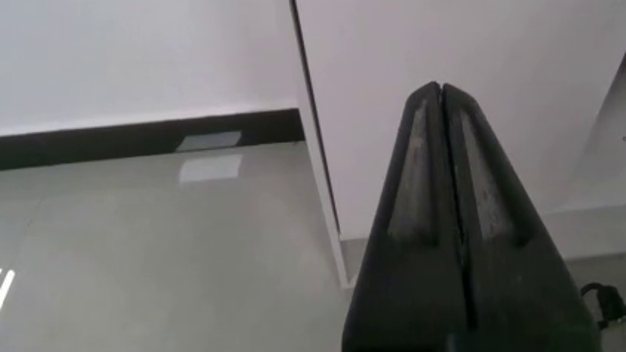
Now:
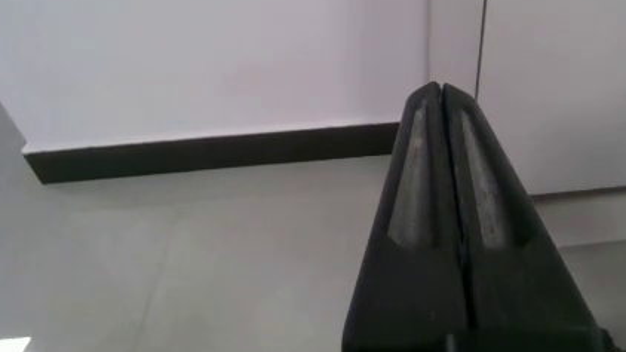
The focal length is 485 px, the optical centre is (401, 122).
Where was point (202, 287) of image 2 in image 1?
[52, 309]
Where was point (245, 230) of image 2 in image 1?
[113, 237]
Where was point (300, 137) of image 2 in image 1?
[182, 126]
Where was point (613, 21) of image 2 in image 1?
[498, 36]
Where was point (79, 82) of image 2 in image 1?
out of view
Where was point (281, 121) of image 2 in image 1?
[153, 109]
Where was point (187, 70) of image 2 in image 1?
[20, 55]
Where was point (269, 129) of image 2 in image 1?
[141, 119]
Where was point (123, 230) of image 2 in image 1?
out of view
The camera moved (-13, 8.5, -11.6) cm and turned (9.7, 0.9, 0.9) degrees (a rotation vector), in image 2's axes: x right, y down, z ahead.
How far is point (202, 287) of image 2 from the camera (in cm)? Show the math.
Match in image 1: (52, 309)
Lens distortion: small
Without the rotation = (52, 309) rotated by (-9.7, -0.9, -0.9) degrees = (13, 420)
Shift in x = 13 − 202 = -189 px
Pixels from centre = 13 − 401 = -388 px
Depth = (focal length × move right − pixels from centre × move ahead) ÷ shift = (485 × (-13) − (-388) × (-11.6)) ÷ (-189) = (-6305 − 4500.8) ÷ (-189) = -10805.8 ÷ (-189) = 57.2 cm
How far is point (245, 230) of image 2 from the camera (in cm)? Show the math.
Match in image 1: (113, 237)
Lens distortion: small
Without the rotation = (113, 237) rotated by (-9.7, -0.9, -0.9) degrees = (88, 335)
Shift in x = 88 − 245 = -157 px
Pixels from centre = 88 − 401 = -313 px
Depth = (focal length × move right − pixels from centre × move ahead) ÷ shift = (485 × (-13) − (-313) × (-11.6)) ÷ (-157) = (-6305 − 3630.8) ÷ (-157) = -9935.8 ÷ (-157) = 63.3 cm
